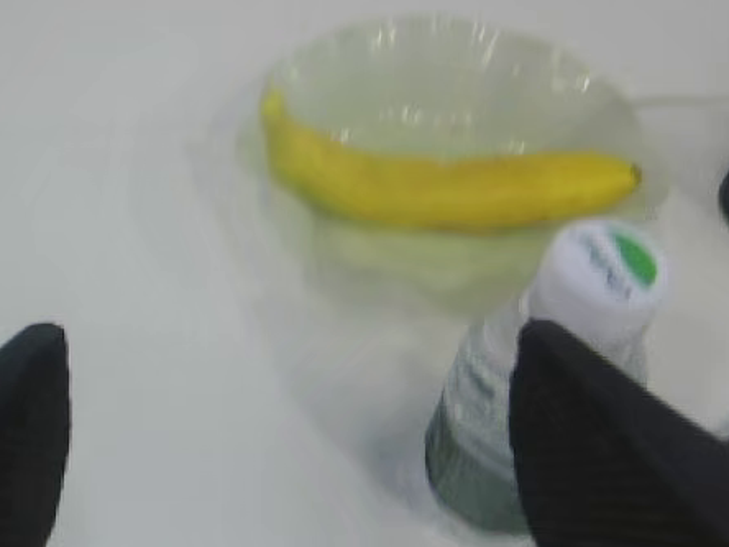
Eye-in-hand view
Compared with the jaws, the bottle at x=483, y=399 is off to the right.
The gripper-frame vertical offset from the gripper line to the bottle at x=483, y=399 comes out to 9.2cm down.
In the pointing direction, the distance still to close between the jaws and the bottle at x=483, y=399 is 11.8cm.
